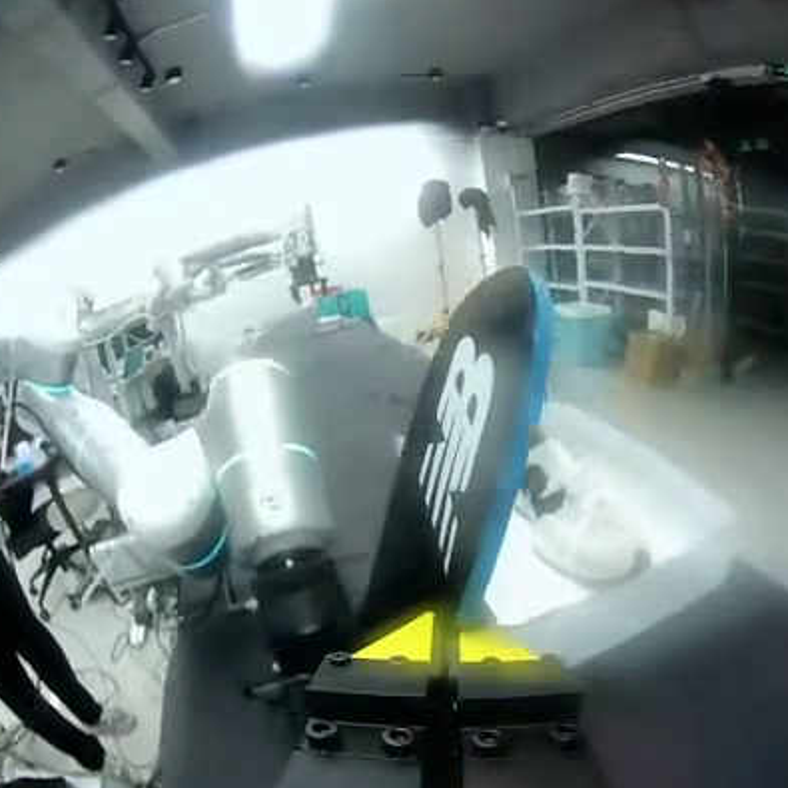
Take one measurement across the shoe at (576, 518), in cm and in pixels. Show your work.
Actual size ≈ 11.1 cm
Endpoints: (540, 556), (606, 489)
Apparent size = √((606 − 540)² + (556 − 489)²) = 94 px
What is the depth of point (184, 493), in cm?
32.8
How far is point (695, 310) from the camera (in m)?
2.730
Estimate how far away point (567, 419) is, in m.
0.639
